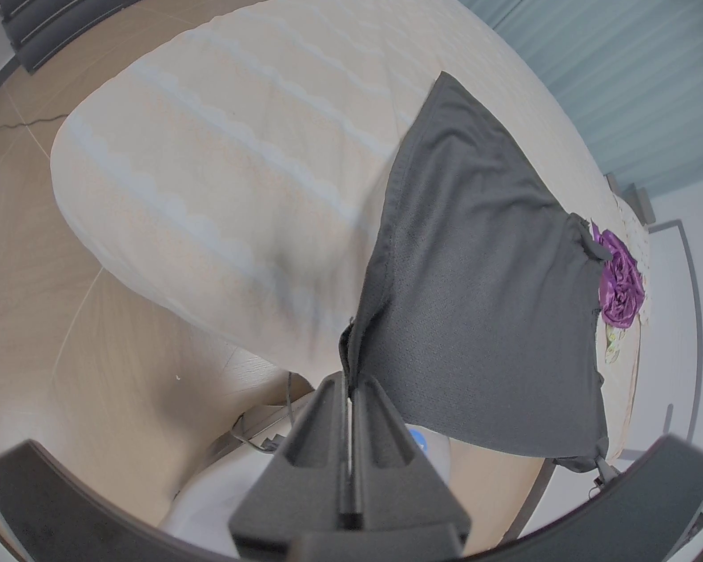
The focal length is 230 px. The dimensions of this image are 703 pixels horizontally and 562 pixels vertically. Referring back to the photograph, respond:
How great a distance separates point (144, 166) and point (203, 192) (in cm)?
5.3

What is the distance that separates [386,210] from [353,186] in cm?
3.4

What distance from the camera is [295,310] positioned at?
15.5cm

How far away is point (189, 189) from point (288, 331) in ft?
0.398

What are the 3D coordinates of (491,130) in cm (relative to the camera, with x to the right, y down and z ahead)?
(19.7, -20.5, 25.2)

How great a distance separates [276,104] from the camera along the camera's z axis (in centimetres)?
16.0

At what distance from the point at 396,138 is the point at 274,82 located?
13.3cm

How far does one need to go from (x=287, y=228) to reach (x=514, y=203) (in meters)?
0.273

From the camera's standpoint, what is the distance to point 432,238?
181 mm

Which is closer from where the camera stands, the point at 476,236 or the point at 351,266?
the point at 351,266

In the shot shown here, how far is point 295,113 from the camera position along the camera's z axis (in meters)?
0.167

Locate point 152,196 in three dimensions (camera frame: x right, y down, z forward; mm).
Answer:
(-137, -55, 121)

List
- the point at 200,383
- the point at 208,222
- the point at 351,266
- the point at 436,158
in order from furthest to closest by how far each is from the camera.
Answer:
1. the point at 200,383
2. the point at 436,158
3. the point at 351,266
4. the point at 208,222

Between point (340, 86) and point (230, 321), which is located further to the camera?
point (340, 86)

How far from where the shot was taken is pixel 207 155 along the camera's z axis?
13.6 cm

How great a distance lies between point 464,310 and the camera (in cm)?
18.8

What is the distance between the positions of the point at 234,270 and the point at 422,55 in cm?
43.1

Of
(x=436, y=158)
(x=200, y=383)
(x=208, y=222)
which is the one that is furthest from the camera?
(x=200, y=383)

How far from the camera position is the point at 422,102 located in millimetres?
237

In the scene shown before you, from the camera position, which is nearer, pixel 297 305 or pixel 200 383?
pixel 297 305

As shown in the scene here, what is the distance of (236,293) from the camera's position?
14.4 centimetres

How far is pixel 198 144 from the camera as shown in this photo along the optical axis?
13.3 centimetres

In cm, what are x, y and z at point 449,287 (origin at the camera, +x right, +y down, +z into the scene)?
(8.1, 0.6, 18.4)
